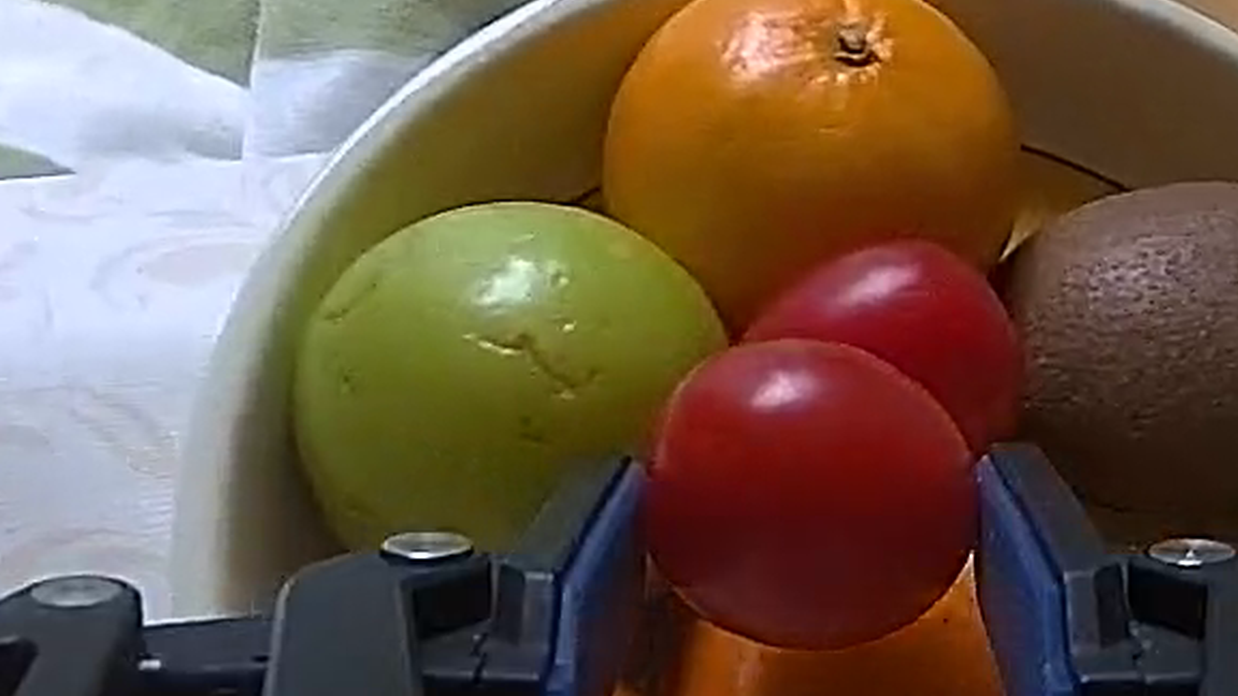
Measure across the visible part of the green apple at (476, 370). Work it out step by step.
Actual size ≈ 4.9 cm
Edges: (312, 485), (654, 246)
Size in the image = √((654 − 312)² + (485 − 246)²) = 417 px
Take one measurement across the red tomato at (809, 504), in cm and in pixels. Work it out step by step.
Actual size ≈ 2.8 cm
Edges: (809, 342), (809, 647)
Size in the image = 647 − 342 = 305 px
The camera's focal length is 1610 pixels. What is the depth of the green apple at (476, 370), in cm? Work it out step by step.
Depth = focal length × actual size ÷ size in the image = 1610 × 4.9 ÷ 417 = 18.9 cm
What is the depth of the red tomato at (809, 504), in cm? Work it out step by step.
Depth = focal length × actual size ÷ size in the image = 1610 × 2.8 ÷ 305 = 14.8 cm
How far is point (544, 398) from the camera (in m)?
0.174
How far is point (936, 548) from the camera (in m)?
0.139
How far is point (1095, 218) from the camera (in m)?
0.218
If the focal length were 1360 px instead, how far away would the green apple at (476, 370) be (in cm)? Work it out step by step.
Depth = focal length × actual size ÷ size in the image = 1360 × 4.9 ÷ 417 = 16.0 cm
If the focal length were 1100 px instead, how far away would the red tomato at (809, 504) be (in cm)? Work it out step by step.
Depth = focal length × actual size ÷ size in the image = 1100 × 2.8 ÷ 305 = 10.1 cm
